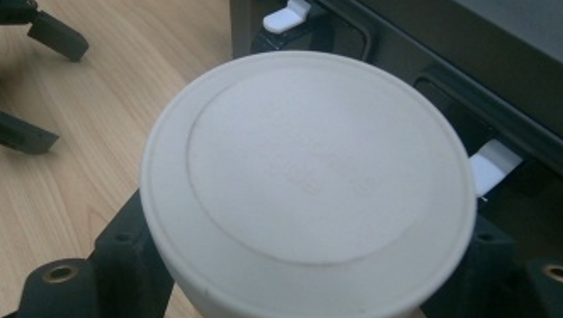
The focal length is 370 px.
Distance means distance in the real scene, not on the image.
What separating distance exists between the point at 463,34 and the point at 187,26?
0.249m

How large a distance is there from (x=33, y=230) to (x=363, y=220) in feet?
0.680

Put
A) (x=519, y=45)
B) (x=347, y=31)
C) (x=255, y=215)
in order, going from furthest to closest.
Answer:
1. (x=347, y=31)
2. (x=519, y=45)
3. (x=255, y=215)

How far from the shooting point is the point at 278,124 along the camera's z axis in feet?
0.238

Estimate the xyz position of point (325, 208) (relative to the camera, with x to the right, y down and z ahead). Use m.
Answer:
(0.007, 0.008, 0.063)

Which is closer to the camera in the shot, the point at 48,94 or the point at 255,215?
the point at 255,215

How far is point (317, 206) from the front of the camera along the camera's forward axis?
0.205 feet

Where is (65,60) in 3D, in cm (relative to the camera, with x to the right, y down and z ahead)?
(-17.0, -7.8, 28.2)

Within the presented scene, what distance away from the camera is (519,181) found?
0.121 metres

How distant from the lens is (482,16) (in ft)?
0.359

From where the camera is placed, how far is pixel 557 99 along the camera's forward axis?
104mm

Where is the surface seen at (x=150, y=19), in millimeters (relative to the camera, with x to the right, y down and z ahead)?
(-113, -120, 315)

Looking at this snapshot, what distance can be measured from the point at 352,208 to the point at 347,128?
1.8 cm

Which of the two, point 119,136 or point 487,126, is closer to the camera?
point 487,126

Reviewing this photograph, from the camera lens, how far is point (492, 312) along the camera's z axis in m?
0.074

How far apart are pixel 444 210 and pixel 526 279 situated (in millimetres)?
18

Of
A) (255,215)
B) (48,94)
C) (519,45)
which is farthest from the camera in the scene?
(48,94)

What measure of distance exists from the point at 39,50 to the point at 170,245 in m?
0.310

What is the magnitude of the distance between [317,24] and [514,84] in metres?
0.079

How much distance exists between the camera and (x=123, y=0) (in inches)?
13.02

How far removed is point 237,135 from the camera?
70 mm

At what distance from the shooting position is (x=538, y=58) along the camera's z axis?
10.3 centimetres
